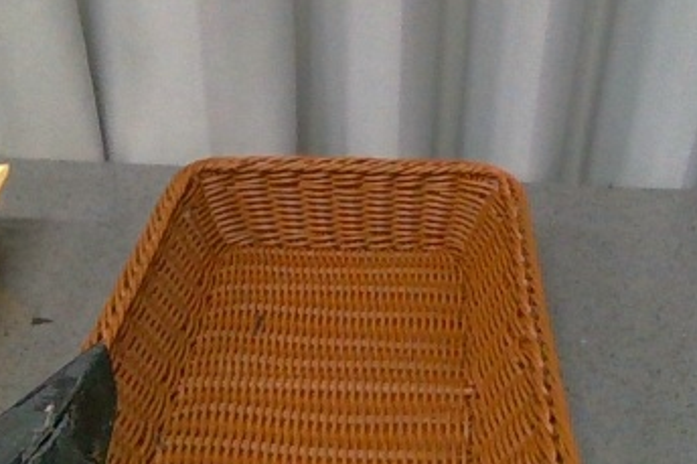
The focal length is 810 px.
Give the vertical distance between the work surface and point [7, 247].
0.0 cm

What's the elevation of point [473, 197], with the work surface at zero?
5.3 cm

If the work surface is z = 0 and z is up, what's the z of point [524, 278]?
6.8 cm

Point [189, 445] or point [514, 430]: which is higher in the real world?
point [514, 430]

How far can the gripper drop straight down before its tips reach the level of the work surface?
27.6 cm

